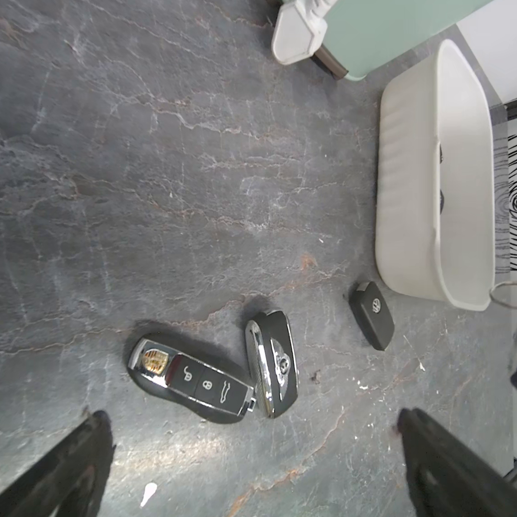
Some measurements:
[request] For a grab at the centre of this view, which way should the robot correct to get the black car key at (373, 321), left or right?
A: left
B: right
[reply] B: right
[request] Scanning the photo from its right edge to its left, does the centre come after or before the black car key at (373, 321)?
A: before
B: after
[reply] B: after
